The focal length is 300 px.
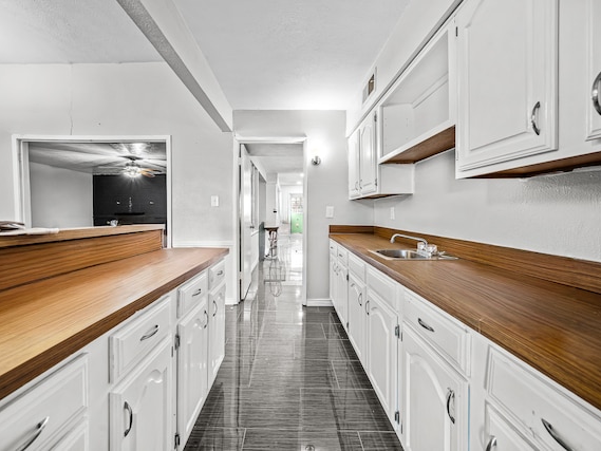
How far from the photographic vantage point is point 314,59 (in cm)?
260

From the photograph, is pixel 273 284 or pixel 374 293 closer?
pixel 374 293

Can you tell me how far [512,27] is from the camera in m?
1.00

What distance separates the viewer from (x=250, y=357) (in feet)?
7.69

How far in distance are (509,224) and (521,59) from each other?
75cm

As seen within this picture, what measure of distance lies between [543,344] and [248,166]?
4136mm

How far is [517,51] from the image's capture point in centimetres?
99

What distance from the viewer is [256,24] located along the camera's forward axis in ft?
6.91

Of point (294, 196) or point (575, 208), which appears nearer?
point (575, 208)

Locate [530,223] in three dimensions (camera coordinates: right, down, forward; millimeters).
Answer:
(979, -9, 1325)

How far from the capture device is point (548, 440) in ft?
1.93

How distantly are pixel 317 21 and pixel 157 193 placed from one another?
650cm

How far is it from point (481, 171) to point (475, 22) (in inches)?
22.5

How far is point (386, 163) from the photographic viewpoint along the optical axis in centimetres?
249

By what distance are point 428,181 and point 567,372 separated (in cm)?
191

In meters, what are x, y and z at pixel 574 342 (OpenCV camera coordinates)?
(0.55, 0.24, 0.63)

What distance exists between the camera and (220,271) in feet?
6.60

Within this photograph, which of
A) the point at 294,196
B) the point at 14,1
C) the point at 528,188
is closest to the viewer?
the point at 528,188

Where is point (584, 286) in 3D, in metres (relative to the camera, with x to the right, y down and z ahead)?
(0.97, 0.21, 1.07)

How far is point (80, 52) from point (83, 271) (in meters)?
2.95

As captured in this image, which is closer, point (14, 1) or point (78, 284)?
point (78, 284)

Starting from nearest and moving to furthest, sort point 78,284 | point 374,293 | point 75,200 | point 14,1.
point 78,284, point 374,293, point 14,1, point 75,200

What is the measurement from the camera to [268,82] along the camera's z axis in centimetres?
299
